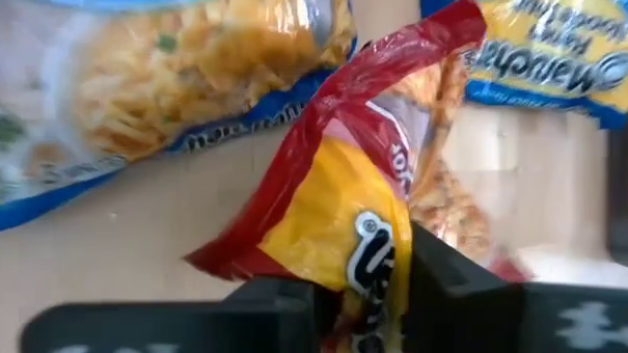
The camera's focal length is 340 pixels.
is the spot at x=235, y=269 behind the spot at x=431, y=150 depth-wise
(yes/no)
no

How far does the camera sit from the spot at x=280, y=265? Tell me briefly.
I'd say 7.0 centimeters.

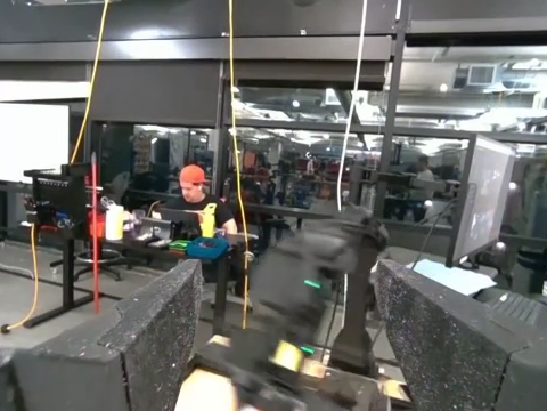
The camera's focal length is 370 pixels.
is the spot at x=463, y=308 behind the spot at x=189, y=161 depth-wise
(yes/no)
no

How far does the camera sit from the spot at x=109, y=71? Tell me briefly.
I'd say 348.8 centimeters.

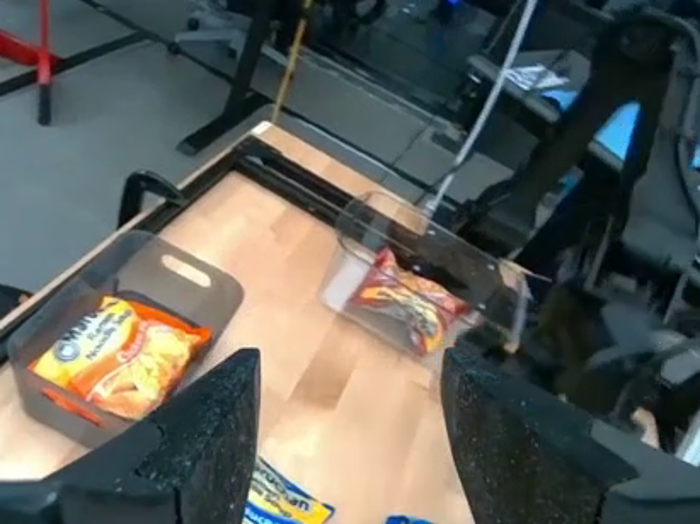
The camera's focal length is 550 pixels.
is the spot at x=377, y=208 behind the spot at x=387, y=140 depth-wise
(yes/no)
no

How far does the camera sit from the spot at x=583, y=184? Tell me briefly.
I'd say 115.8 centimeters.

